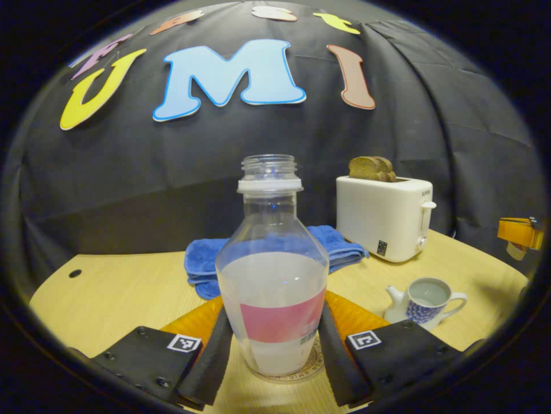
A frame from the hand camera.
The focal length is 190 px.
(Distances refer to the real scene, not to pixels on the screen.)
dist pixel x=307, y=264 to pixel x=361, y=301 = 9.0 in
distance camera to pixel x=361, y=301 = 8.8 in
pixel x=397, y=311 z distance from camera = 5.8 in
